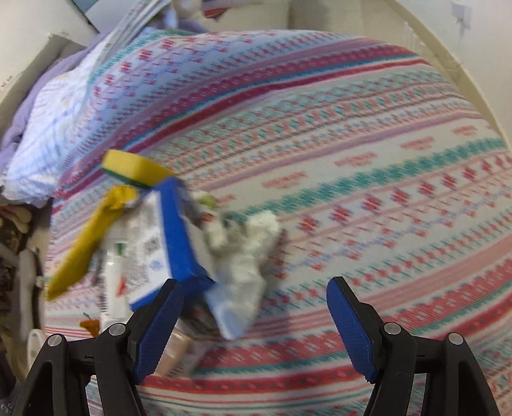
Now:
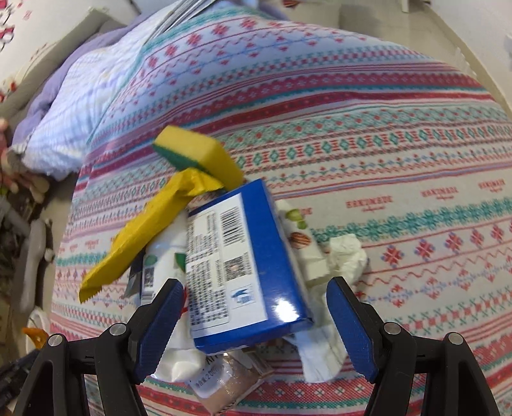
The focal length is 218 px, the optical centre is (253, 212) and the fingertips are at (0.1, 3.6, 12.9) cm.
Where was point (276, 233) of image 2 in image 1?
[178, 218]
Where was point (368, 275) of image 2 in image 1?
[286, 244]
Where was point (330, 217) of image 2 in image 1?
[249, 199]
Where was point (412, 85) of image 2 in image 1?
[332, 66]
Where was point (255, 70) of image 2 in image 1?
[178, 83]
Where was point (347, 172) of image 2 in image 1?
[264, 157]
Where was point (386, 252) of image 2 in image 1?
[301, 221]
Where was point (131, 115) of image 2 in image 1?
[87, 139]
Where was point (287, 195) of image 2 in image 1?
[215, 186]
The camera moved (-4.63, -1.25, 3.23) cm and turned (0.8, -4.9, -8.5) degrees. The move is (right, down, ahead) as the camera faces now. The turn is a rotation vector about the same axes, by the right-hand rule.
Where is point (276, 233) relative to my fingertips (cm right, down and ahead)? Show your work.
Same point in image 1: (178, 218)
Lens distortion: small
Without the rotation = (178, 218) rotated by (-0.8, 4.9, 8.5) degrees = (198, 211)
Disparity in x = 198 - 276 = -78 px
Pixels from centre = 198 - 253 = -55 px
Depth = (focal length * move right - pixels from centre * move ahead) / disparity = (218 * (-4.63) - (-55) * 3.23) / (-78) = (-1009.34 - (-177.65)) / (-78) = -831.69 / (-78) = 10.7 cm
Right of the camera = (x - centre x) * depth / focal length = (276 - 253) * 10.7 / 218 = 1.1 cm
Down from the camera = (y - centre y) * depth / focal length = (233 - 212) * 10.7 / 218 = 1.0 cm
Offset = (right, down, depth) - fingertips = (1.1, 1.0, 10.7) - (0.1, 3.6, 12.9) = (1.0, -2.6, -2.2) cm
Would closing now pinch that exact spot? no
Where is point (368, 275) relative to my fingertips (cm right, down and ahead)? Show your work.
Same point in image 1: (286, 244)
Lens distortion: too large to triangulate
Estimated depth ≈ 14.0 cm
Right of the camera ≈ 8.5 cm
Down from the camera ≈ 4.7 cm
Offset = (right, down, depth) - fingertips = (8.5, 4.7, 14.0) - (0.1, 3.6, 12.9) = (8.4, 1.1, 1.1) cm
Would closing now pinch that exact spot? no
